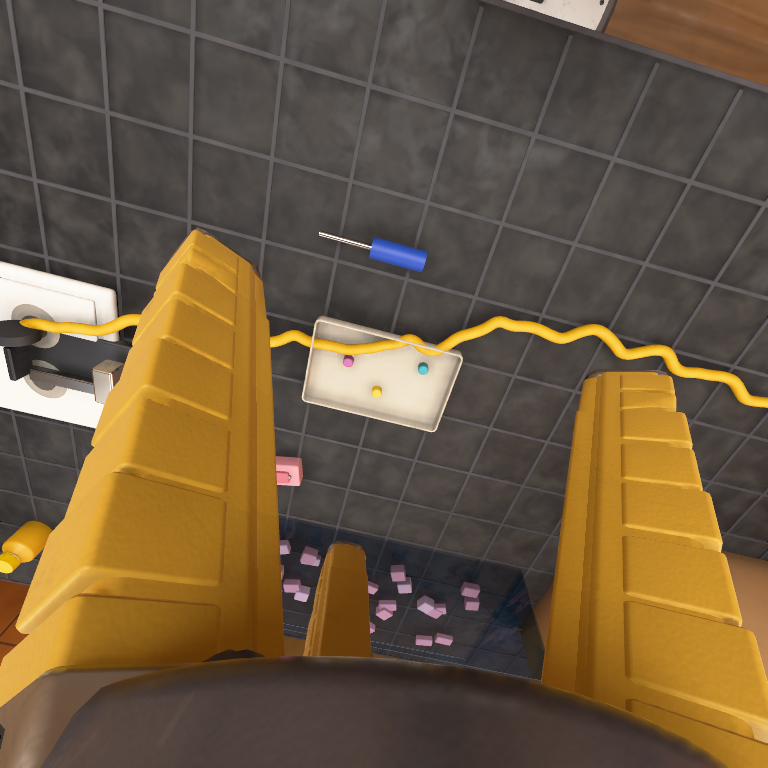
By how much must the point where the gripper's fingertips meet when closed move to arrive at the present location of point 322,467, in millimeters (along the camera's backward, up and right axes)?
(-589, -138, -115)

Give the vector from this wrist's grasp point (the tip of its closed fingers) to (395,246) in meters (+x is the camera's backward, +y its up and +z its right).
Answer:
(-0.382, 0.190, 0.011)

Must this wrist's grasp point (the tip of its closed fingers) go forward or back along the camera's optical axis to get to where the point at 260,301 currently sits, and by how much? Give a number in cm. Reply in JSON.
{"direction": "back", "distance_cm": 3.4}

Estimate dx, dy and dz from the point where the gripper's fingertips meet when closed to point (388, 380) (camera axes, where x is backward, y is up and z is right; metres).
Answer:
(-0.490, 0.018, 0.003)

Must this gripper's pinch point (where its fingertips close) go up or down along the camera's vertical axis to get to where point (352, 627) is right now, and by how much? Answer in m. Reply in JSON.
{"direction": "down", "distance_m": 0.056}

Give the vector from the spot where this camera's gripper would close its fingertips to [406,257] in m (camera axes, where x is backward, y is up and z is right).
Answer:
(-0.383, 0.176, 0.026)

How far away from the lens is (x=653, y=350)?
57.3 cm

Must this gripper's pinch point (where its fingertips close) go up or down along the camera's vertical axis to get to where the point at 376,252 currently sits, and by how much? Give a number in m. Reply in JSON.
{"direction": "up", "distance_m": 0.182}

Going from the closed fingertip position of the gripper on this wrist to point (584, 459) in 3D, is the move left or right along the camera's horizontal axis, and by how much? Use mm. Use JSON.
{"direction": "right", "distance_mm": 41}

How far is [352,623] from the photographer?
0.375 ft

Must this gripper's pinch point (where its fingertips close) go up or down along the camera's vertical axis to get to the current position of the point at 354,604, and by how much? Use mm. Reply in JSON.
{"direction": "down", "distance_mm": 55}

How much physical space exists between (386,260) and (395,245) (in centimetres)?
2.2

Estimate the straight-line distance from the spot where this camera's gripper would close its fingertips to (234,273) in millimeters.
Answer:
68

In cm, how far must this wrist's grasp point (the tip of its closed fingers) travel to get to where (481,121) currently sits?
47.1

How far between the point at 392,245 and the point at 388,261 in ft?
0.067

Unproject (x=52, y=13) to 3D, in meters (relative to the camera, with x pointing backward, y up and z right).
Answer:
(-0.443, 0.409, -0.366)

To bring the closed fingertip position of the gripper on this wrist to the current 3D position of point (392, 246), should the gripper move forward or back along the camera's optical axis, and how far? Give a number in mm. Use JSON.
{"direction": "forward", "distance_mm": 382}

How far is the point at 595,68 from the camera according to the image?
441mm

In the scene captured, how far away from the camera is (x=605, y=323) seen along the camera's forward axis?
22.58 inches

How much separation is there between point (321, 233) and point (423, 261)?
0.450ft
